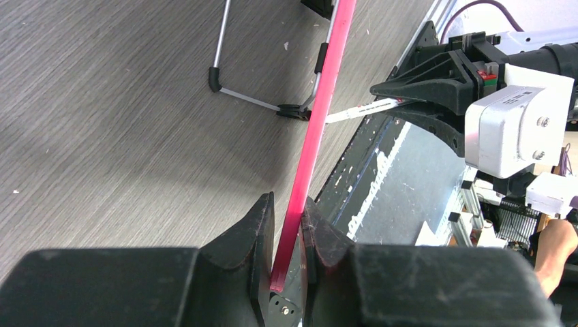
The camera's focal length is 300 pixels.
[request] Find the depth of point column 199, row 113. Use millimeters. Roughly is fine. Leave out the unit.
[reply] 310
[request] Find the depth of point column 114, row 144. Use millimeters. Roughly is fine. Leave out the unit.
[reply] 261
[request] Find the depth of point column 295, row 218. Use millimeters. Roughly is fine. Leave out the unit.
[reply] 119
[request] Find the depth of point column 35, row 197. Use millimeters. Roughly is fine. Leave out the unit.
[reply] 229
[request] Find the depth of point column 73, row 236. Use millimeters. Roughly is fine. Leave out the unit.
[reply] 249
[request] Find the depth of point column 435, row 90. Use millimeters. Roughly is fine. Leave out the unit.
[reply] 232
